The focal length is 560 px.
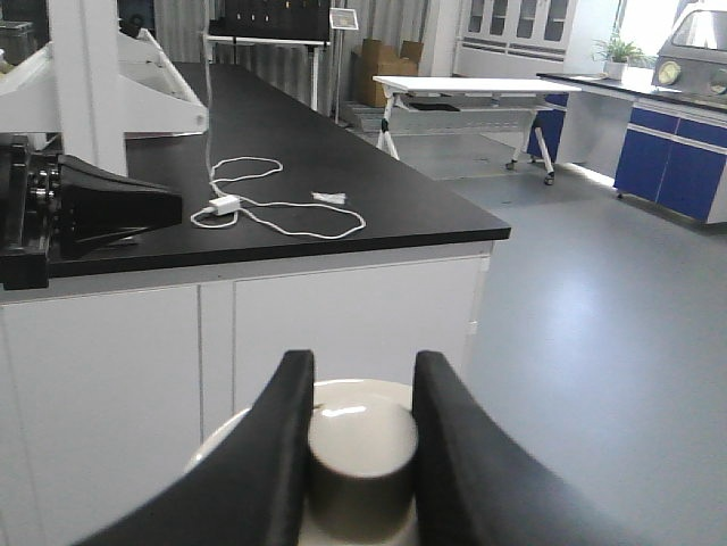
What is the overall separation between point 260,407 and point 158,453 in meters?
1.057

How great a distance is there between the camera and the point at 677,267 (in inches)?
117.72

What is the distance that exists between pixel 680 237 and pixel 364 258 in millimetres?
3121

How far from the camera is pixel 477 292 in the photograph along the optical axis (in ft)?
3.817

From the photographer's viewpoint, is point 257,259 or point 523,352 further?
point 523,352

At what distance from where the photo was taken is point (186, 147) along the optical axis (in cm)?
153.2

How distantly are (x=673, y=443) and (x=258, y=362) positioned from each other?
4.508 ft

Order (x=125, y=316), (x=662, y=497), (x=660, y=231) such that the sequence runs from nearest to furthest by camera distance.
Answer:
(x=125, y=316) → (x=662, y=497) → (x=660, y=231)

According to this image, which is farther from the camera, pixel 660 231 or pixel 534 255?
pixel 660 231

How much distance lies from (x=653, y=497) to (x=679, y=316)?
3.967 ft

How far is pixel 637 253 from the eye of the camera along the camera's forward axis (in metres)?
3.162

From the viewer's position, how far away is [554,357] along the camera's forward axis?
6.918 ft

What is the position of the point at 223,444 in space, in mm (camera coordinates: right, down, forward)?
(-21, 28, 84)

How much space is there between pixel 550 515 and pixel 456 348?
1164 mm

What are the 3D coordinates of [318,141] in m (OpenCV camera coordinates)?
(-0.131, -0.352, 1.721)

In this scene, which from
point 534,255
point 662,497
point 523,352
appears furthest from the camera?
point 534,255

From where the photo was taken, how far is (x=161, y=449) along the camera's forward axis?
1031 millimetres

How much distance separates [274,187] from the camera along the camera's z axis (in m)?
1.255

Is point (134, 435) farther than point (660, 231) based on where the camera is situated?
No

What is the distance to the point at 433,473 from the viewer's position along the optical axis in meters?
0.087

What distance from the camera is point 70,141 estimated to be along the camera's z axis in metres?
0.822

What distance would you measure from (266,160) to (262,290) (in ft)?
1.895

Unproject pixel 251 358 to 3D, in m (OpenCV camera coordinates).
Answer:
(-0.200, 0.189, 1.023)
